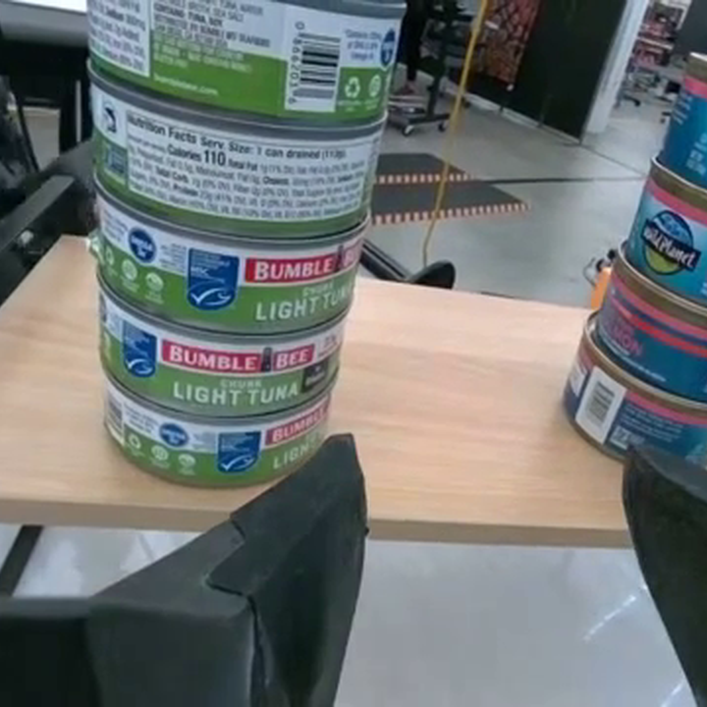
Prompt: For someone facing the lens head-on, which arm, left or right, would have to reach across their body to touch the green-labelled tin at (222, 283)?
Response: left

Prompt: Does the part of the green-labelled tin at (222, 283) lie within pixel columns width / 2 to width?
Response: no

